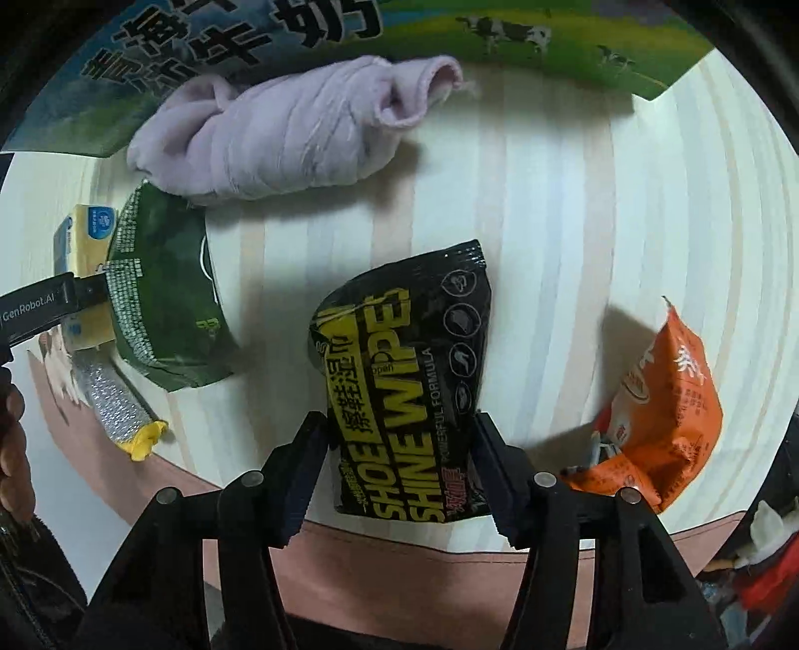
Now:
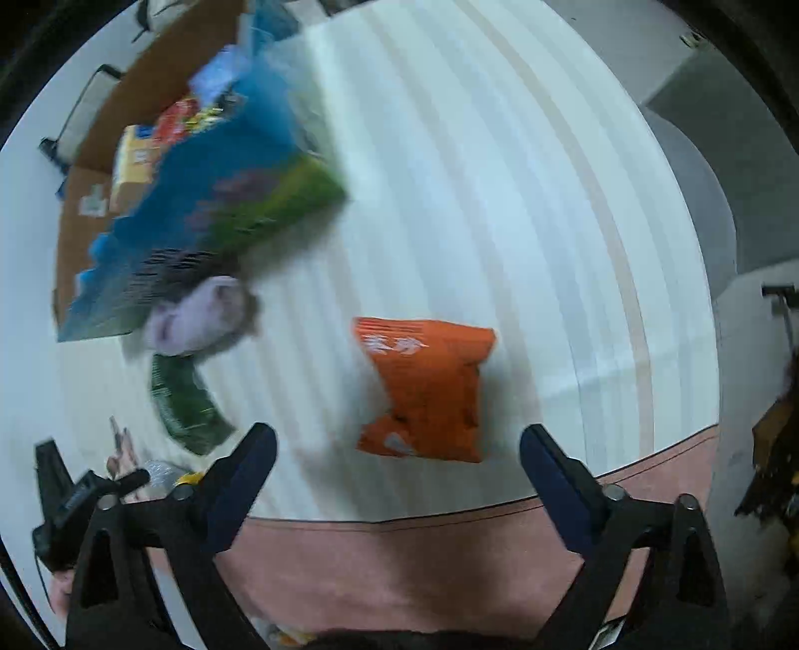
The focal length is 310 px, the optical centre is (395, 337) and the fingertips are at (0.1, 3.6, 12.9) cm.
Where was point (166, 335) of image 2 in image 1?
[187, 150]
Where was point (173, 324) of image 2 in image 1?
[209, 131]
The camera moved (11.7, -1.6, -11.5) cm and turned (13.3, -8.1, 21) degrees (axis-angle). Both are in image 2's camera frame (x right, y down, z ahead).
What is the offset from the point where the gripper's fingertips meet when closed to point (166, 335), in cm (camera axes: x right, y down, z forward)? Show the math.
Same point in image 1: (187, 150)
Lens distortion: too large to triangulate
Depth ~ 21.0 cm
Right of the camera ~ -19.4 cm
Down from the camera ~ -0.1 cm
Offset = (right, down, depth) - fingertips = (-19.4, -0.1, 21.0) - (0.1, 3.6, 12.9) = (-19.5, -3.7, 8.1) cm
Between the fingers? no
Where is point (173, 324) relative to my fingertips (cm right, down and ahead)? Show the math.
Same point in image 1: (209, 131)
Lens distortion: too large to triangulate
Depth ~ 20.7 cm
Right of the camera ~ -18.3 cm
Down from the camera ~ -1.0 cm
Offset = (right, down, depth) - fingertips = (-18.3, -1.0, 20.7) - (0.1, 3.6, 12.9) = (-18.4, -4.6, 7.8) cm
Between the fingers? no
